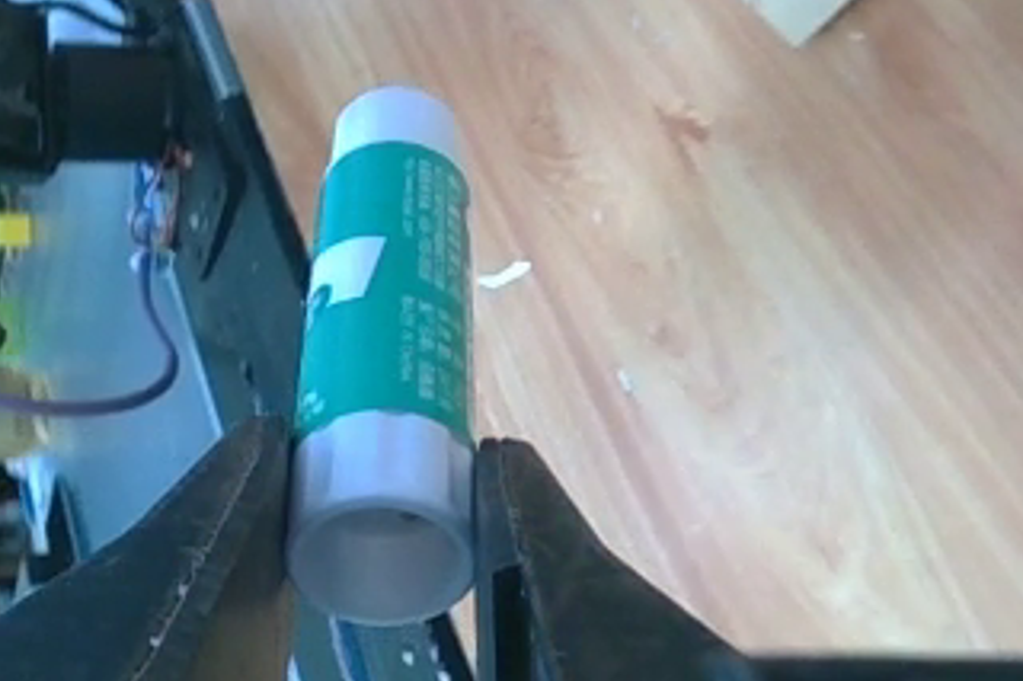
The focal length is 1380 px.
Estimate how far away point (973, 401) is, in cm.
26.9
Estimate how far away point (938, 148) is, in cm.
27.4
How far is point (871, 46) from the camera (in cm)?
29.0
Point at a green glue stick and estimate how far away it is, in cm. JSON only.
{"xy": [388, 308], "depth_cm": 14.7}
